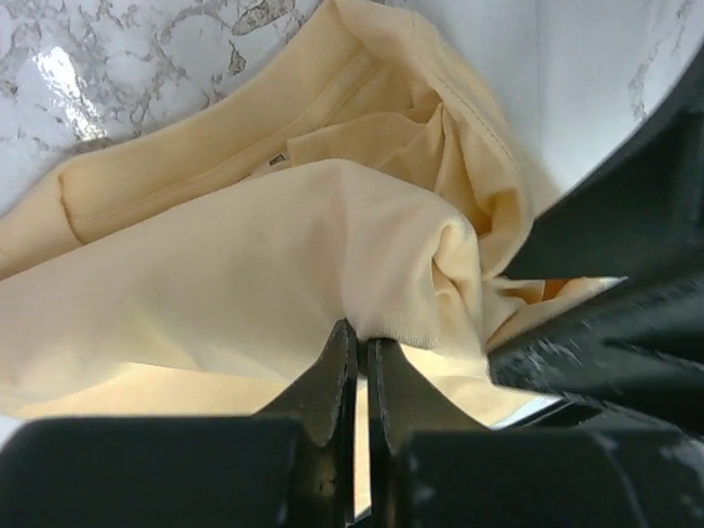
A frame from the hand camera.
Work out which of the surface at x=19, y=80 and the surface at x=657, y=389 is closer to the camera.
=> the surface at x=657, y=389
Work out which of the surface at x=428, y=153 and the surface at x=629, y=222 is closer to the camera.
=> the surface at x=629, y=222
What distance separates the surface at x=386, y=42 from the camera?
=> about 183 millimetres
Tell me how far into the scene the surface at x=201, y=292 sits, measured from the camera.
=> about 173 millimetres
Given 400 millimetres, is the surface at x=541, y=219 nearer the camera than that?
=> yes
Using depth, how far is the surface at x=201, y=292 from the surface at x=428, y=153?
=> about 104 millimetres
